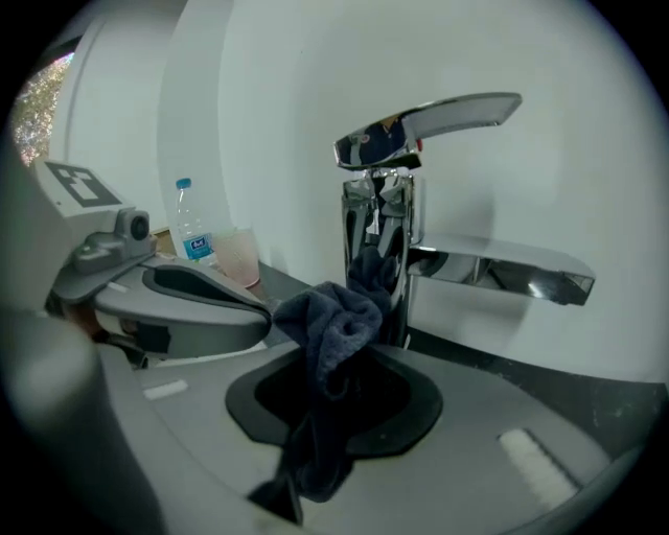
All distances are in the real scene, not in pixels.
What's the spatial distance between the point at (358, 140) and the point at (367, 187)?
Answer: 2.5 centimetres.
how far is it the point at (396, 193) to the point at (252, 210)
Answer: 36.1 centimetres.
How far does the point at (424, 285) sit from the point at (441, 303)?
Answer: 2.7 centimetres.
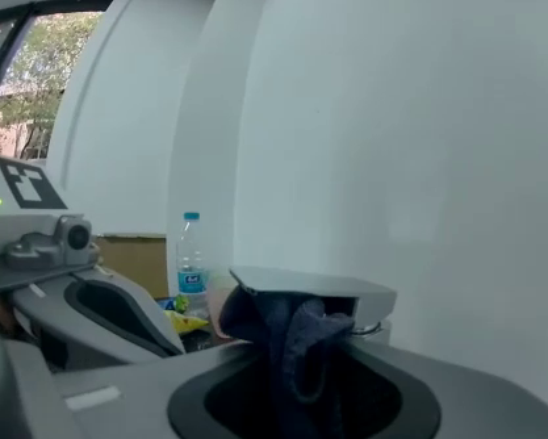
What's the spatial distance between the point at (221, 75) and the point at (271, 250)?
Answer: 61.3 centimetres.
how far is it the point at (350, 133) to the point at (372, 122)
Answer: 3.1 centimetres.
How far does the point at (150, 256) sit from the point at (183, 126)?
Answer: 51.8 centimetres.
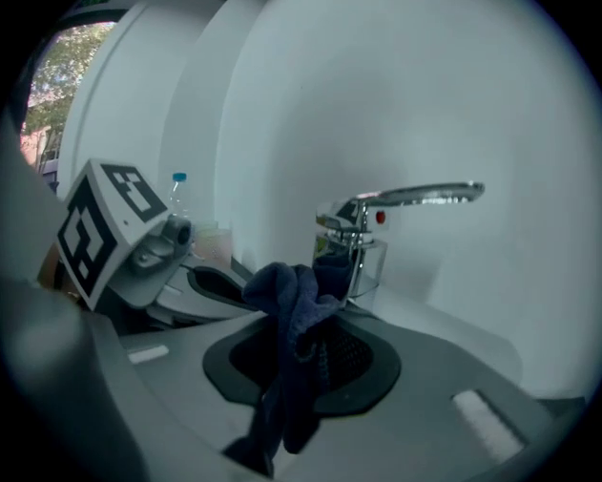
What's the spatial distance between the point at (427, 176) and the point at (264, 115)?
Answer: 31.3 centimetres.
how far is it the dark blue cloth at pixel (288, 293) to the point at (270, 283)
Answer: 1.4 centimetres.
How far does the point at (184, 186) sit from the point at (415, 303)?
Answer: 45.7 centimetres.
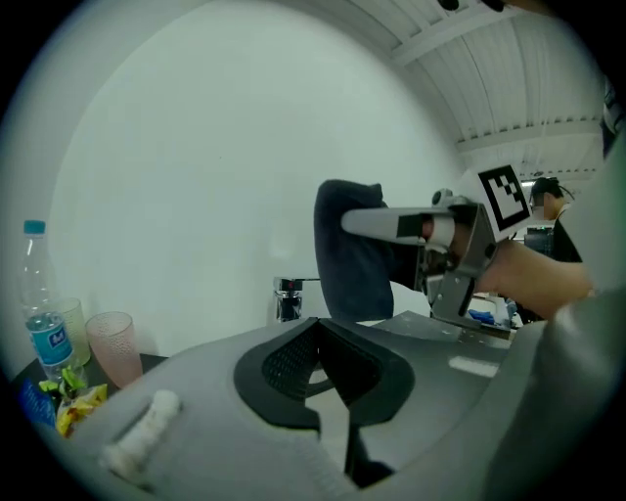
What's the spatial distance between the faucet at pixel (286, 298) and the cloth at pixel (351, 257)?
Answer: 11.5 centimetres.
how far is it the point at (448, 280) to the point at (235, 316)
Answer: 31.2 centimetres.
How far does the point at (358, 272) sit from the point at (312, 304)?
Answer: 20.5 centimetres.
